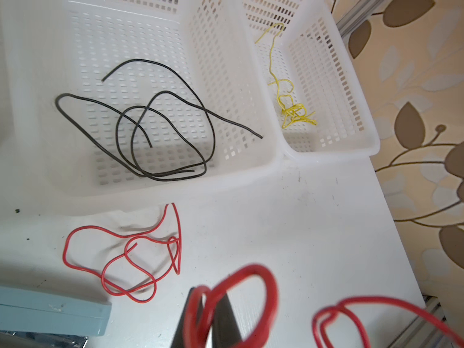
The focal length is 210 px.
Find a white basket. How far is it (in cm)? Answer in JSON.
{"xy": [68, 41], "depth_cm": 28.1}
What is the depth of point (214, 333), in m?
0.068
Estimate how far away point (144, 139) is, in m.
0.296
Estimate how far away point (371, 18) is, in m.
0.564
